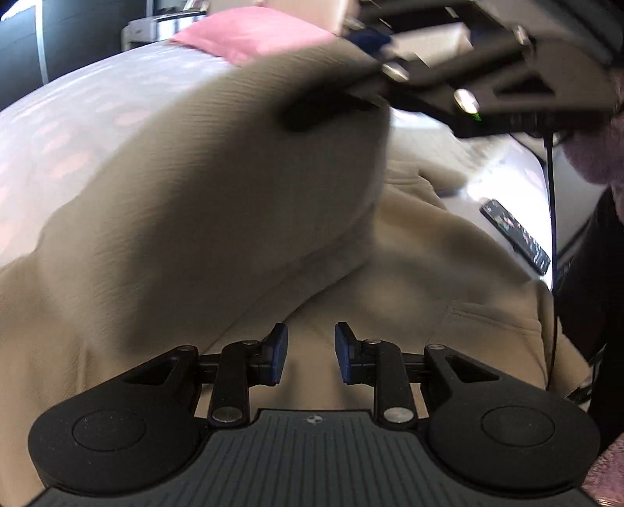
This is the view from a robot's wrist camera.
Q1. Estimate the camera's range to the phone located at (514, 233). I need it in meters. Number only.
A1. 0.36

Q2. At what distance from the camera does the beige fleece garment located at (410, 281) appear in meters? Number only.
A2. 0.24

Q3. Between point (98, 124) and the pink pillow located at (249, 33), which is at greater depth?
A3. pink pillow located at (249, 33)

Q4. Quick one: point (75, 366) or point (519, 85), which is farther out from the camera?
A4. point (75, 366)

